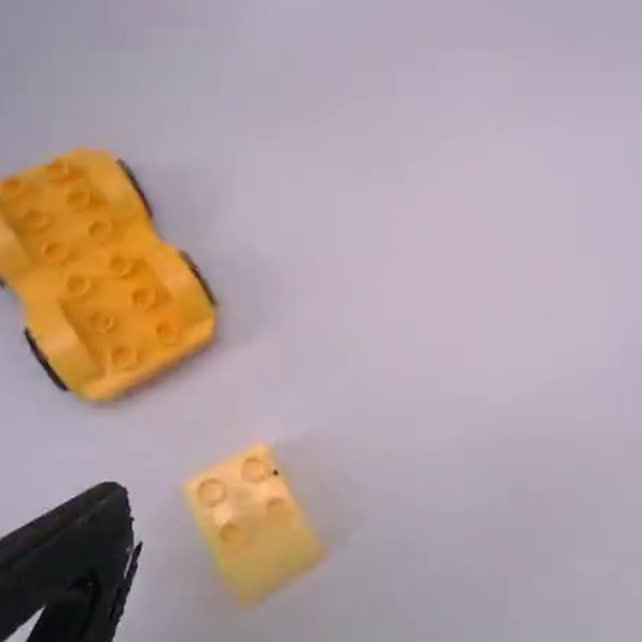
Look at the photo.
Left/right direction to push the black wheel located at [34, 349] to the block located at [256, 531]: right.
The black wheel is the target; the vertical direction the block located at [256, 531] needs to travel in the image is up.
